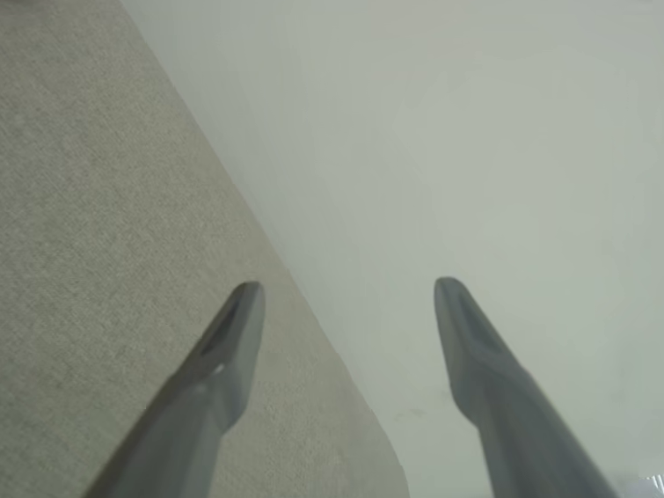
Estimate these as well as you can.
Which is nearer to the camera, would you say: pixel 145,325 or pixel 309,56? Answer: Pixel 145,325
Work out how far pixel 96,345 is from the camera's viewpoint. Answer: 20.4 centimetres
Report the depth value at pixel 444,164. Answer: 60.2 centimetres
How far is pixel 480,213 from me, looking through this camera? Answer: 64.4 centimetres
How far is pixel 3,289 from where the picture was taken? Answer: 17.3 centimetres
